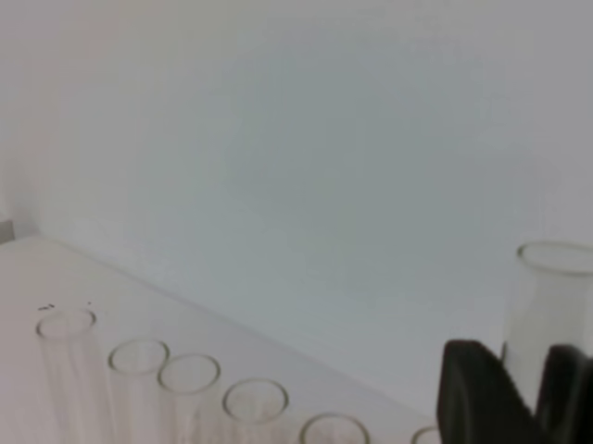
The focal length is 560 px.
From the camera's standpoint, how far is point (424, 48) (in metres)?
0.29

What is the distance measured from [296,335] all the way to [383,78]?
0.19m

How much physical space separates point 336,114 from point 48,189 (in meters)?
0.33

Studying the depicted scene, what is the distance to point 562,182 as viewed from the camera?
27.2 cm

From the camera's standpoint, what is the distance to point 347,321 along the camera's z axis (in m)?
0.38

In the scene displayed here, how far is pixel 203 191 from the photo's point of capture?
1.390ft

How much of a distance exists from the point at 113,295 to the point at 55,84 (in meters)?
0.19

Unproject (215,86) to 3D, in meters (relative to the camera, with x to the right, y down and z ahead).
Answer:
(-0.049, -0.104, 0.386)

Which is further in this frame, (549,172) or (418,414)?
(418,414)

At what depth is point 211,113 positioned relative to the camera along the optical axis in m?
0.40

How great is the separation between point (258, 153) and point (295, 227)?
0.06 meters

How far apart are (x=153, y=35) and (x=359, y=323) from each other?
0.25 m

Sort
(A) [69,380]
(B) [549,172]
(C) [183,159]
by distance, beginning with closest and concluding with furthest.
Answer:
(A) [69,380], (B) [549,172], (C) [183,159]

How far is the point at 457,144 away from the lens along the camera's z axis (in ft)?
0.97

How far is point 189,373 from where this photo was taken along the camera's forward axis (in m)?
0.14

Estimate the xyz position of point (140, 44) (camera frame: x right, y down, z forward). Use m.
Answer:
(-0.107, -0.142, 0.415)

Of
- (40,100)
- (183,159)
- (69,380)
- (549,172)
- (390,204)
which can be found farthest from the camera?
(40,100)

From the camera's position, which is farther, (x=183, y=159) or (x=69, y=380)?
(x=183, y=159)

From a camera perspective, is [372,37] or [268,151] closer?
[372,37]

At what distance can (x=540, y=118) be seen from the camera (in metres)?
0.27

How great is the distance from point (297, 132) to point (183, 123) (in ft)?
0.34

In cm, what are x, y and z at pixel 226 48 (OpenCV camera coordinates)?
(-3.9, -12.4, 37.0)

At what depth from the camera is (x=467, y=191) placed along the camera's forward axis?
0.988 ft
